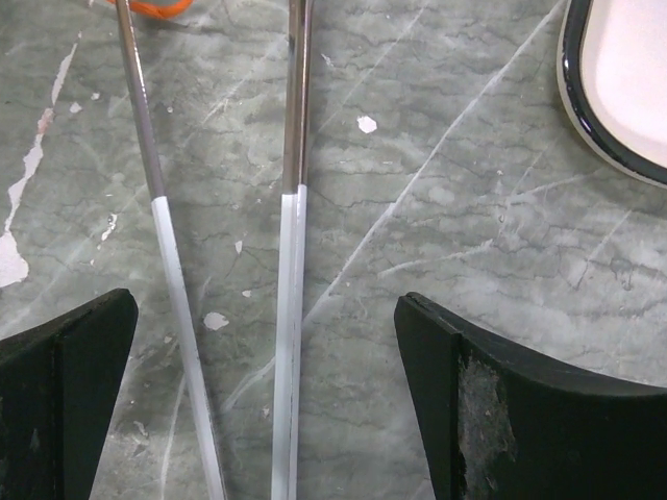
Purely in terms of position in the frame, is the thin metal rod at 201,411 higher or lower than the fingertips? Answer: Lower
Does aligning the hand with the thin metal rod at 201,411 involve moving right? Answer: No
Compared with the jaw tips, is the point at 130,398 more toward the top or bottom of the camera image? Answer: Bottom
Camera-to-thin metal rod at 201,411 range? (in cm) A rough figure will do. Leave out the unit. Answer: 16
